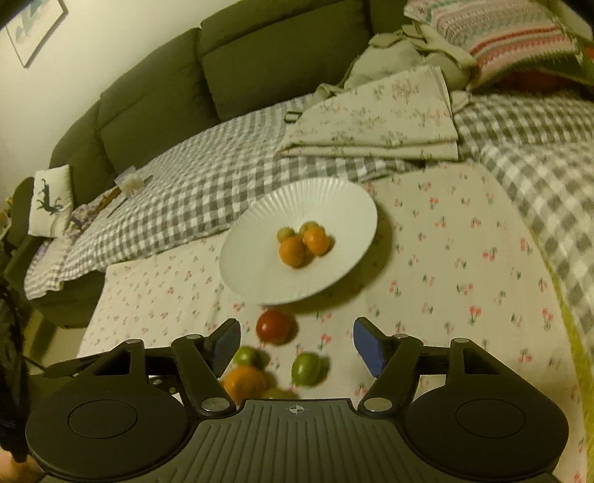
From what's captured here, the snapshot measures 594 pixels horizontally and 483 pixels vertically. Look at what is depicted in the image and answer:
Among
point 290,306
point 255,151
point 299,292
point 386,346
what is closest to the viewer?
point 386,346

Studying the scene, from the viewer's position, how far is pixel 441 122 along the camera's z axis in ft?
1.14

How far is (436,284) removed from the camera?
0.850ft

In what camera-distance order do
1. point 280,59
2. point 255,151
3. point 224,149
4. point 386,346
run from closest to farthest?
1. point 386,346
2. point 255,151
3. point 224,149
4. point 280,59

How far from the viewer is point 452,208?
29.6 cm

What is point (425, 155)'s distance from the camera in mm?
347

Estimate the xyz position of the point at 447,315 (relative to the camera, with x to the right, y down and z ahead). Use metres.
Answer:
(0.142, 0.056, 0.233)

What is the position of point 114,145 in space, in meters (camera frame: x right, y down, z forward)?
(-0.791, -0.480, 0.932)

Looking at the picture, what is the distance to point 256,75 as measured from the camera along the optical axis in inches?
28.52

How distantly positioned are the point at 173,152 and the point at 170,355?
3.006 feet

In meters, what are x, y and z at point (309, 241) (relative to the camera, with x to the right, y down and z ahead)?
(0.013, -0.019, 0.333)

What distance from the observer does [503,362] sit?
0.18 metres

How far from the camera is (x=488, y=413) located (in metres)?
0.05

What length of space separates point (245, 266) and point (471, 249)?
0.910 feet

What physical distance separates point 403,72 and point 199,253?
1.638ft

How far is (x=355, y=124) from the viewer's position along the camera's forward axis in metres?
0.43

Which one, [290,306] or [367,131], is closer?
[290,306]

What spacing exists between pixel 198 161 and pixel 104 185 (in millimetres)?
771

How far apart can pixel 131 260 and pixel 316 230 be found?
45.8 centimetres

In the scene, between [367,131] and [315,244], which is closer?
[315,244]

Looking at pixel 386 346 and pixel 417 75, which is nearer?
pixel 386 346

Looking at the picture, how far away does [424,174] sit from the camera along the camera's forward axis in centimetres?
33.9

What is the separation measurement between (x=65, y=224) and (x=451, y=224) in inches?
58.34
